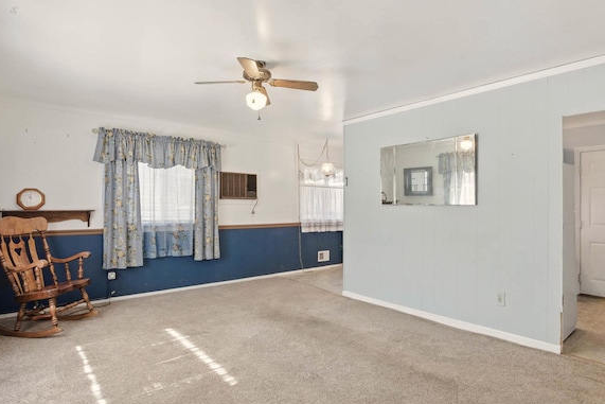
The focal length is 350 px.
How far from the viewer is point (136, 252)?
4348 millimetres

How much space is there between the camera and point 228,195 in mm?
5266

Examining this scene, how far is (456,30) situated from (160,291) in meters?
4.41

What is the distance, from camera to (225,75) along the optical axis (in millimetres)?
3031

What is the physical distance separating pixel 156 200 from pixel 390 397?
12.3 ft

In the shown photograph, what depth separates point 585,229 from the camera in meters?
4.27

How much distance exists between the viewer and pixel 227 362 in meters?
2.55

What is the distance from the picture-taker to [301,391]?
2.13m

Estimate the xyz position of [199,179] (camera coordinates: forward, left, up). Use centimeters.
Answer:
(491, 144, 31)

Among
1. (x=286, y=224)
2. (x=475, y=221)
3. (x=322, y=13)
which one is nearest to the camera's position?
(x=322, y=13)

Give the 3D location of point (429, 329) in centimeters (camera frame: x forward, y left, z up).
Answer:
(321, -120, -120)

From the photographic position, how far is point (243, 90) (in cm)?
344

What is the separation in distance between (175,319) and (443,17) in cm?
347

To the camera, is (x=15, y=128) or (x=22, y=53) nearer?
(x=22, y=53)

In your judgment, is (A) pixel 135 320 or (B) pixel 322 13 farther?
(A) pixel 135 320

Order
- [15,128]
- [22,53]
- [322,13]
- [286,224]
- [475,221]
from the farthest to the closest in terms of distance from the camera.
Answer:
[286,224] → [15,128] → [475,221] → [22,53] → [322,13]

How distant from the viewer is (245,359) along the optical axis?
2578 mm

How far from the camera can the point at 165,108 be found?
13.3 feet

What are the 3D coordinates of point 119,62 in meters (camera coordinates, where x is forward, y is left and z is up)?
(2.77, 1.43, 1.09)

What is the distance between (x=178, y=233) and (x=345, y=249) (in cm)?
228

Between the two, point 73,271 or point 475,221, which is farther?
point 73,271

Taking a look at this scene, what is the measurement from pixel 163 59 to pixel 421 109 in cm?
251

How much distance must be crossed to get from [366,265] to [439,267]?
0.96m
